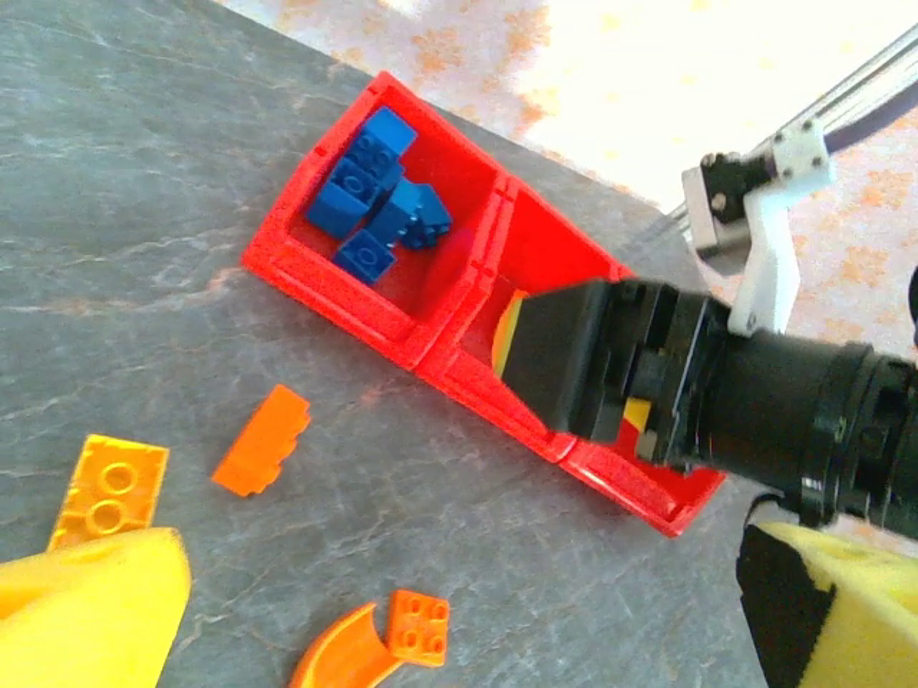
Would the NumPy slice img[:, img.shape[1] // 2:] include the orange brick at (263, 440)?
no

Because of the orange brick at (263, 440), which side of the frame is the safe lane, right or left?
right

